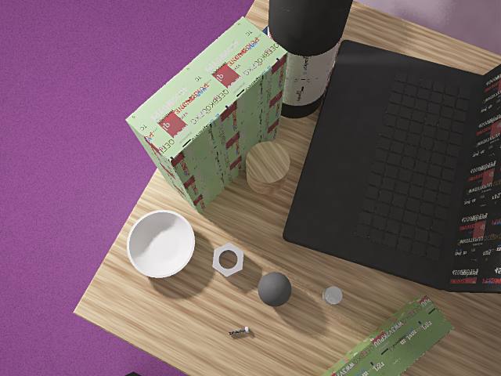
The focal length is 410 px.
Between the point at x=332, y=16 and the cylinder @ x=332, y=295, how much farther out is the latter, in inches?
4.2 in
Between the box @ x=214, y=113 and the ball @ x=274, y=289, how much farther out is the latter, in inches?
4.2 in
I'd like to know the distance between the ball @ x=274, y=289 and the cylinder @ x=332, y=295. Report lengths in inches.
3.0 in
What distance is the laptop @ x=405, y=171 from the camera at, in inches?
22.7 in
